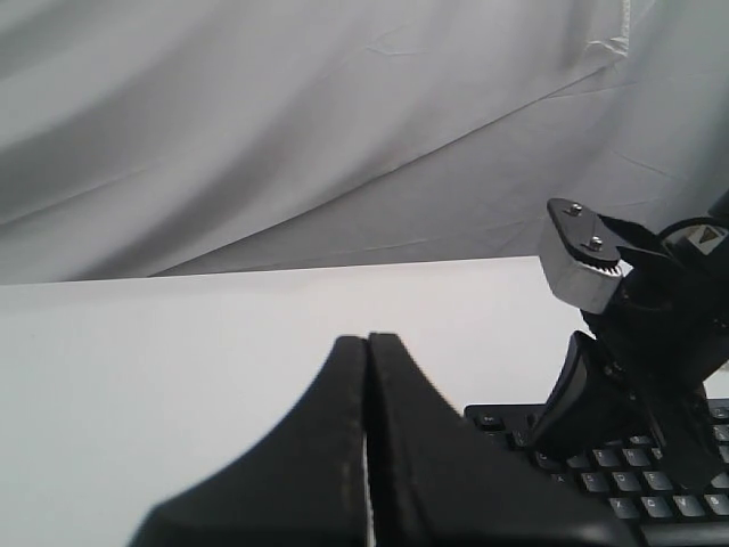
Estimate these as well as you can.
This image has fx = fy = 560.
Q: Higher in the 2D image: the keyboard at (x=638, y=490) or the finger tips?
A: In the 2D image, the finger tips appear higher than the keyboard at (x=638, y=490).
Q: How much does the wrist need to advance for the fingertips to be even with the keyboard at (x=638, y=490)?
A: 3.9 in in the pointing direction.
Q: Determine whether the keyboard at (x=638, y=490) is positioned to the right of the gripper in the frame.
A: yes
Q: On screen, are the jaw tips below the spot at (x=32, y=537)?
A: No.
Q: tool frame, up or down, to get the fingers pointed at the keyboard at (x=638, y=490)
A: Move down.
